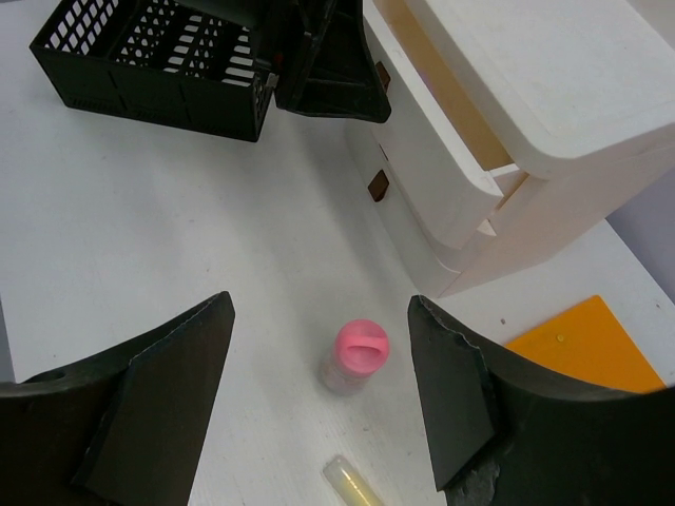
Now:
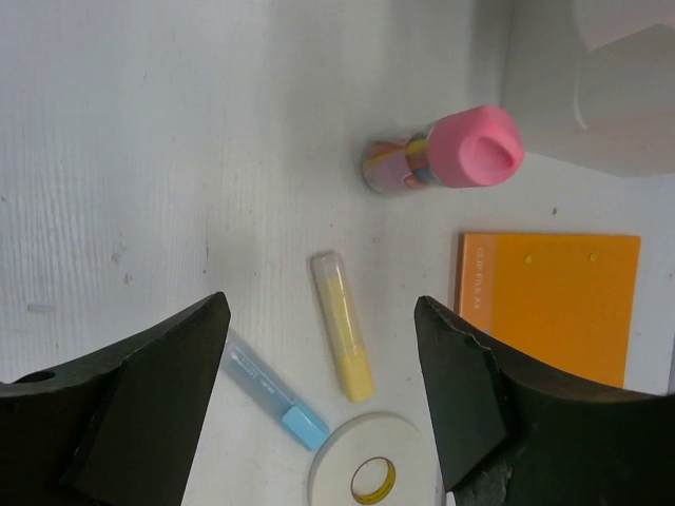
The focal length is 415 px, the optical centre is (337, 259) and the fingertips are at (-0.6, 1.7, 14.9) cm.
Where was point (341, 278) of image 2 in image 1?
[348, 475]
